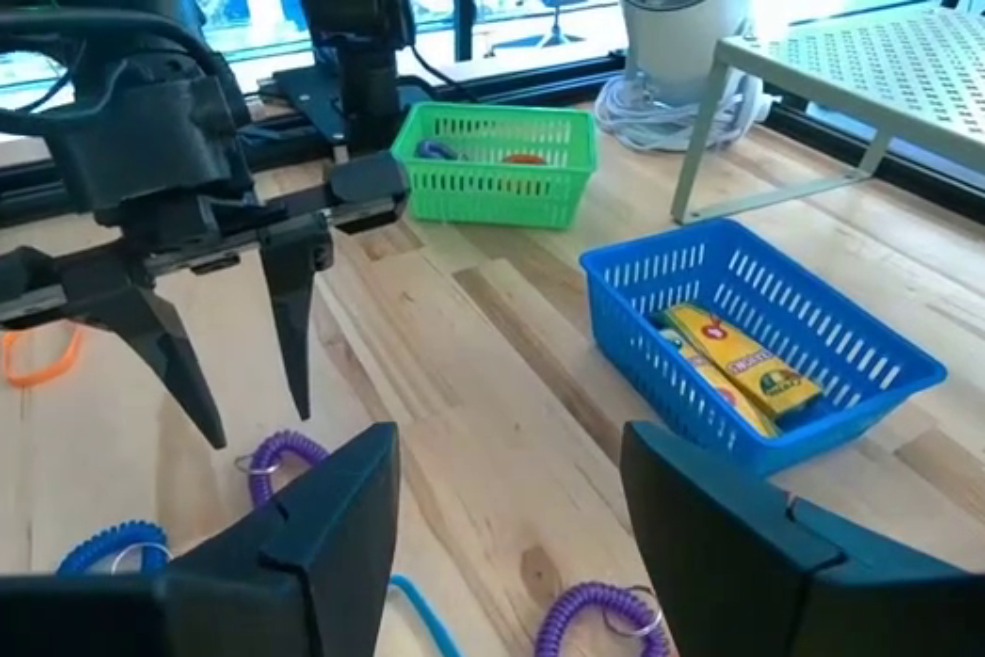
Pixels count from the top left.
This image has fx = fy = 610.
For the TCP to aim directly at the purple coil at x=592, y=593, the required in-plane correction is 4cm to the right and 13cm down.
The z-distance from the camera to the purple coil at x=592, y=593 is 25cm.
The TCP must translate sideways to align with the blue basket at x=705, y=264, by 14cm to the right.
In this image, the depth of the blue basket is roughly 39cm.
